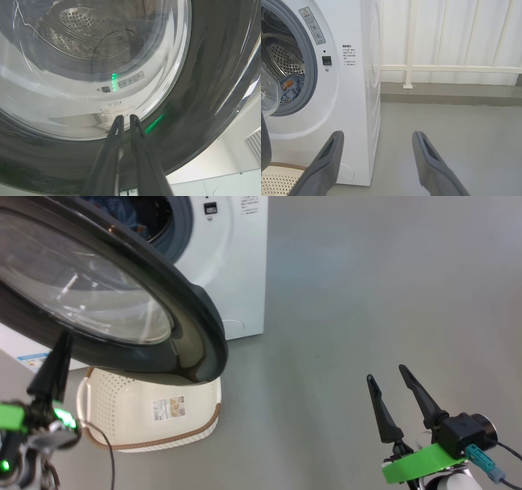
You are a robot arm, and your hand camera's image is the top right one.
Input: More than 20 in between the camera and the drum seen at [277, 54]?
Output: Yep
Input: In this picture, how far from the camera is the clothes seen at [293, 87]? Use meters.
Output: 0.561 m
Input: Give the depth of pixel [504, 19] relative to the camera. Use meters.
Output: 1.125 m
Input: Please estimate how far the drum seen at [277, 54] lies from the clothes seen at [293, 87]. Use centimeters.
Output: 21.5 cm
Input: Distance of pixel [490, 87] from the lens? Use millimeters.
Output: 1309 mm
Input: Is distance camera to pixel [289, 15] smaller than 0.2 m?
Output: Nope
